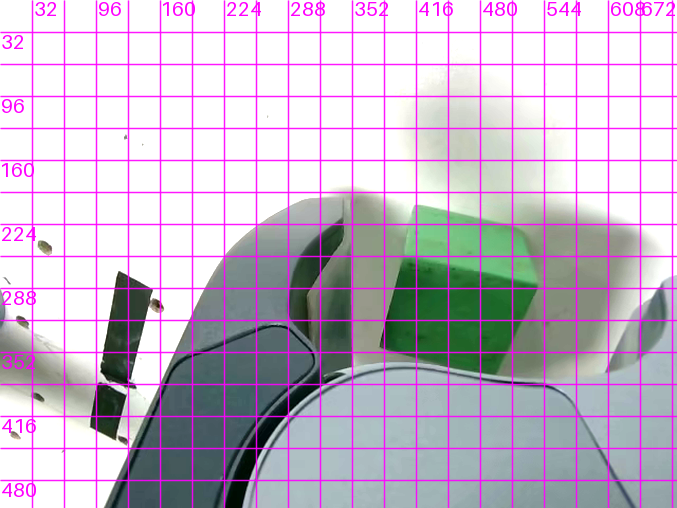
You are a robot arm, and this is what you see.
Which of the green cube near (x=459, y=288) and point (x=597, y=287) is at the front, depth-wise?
The green cube near (x=459, y=288), I think.
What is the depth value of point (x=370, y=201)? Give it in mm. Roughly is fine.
It's roughly 160 millimetres from the lens.
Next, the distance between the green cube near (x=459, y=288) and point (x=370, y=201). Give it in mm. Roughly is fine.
It comes to 56 millimetres.
